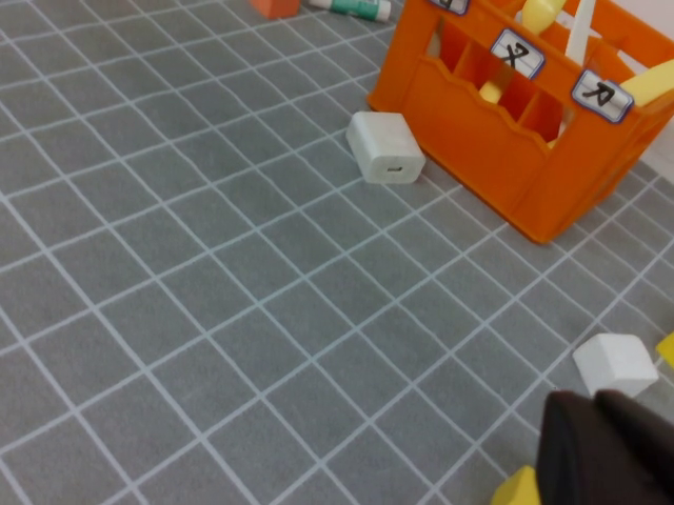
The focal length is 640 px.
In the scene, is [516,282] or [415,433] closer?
[415,433]

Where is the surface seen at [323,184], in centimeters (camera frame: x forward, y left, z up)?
(47.7, 0.8, 6.2)

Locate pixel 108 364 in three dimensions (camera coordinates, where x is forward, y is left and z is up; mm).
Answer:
(337, 119, -51)

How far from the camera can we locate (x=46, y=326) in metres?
0.34

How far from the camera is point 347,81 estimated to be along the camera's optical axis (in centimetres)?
57.4

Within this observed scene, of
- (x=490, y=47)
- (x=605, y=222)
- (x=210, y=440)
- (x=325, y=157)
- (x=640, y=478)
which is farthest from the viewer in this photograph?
(x=605, y=222)

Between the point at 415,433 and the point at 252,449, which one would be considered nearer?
the point at 252,449

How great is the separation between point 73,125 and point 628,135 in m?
0.37

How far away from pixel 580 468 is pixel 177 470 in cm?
25.7

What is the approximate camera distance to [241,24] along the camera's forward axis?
58.5cm

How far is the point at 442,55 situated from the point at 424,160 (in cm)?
8.6

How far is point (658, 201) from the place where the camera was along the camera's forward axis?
587 millimetres

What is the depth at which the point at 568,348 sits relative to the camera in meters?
0.44

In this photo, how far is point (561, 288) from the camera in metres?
0.47

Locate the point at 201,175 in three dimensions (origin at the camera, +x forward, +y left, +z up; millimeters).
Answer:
(447, 93, 64)

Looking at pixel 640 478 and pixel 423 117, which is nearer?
pixel 640 478

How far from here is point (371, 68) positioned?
598 millimetres

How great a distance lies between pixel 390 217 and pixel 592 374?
17.4cm

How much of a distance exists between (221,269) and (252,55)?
24.7cm

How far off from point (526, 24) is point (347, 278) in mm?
252

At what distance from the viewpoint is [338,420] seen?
1.154 feet

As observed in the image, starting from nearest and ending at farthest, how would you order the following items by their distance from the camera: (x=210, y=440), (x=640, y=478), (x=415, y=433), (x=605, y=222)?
(x=640, y=478) < (x=210, y=440) < (x=415, y=433) < (x=605, y=222)

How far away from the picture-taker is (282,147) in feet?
1.61
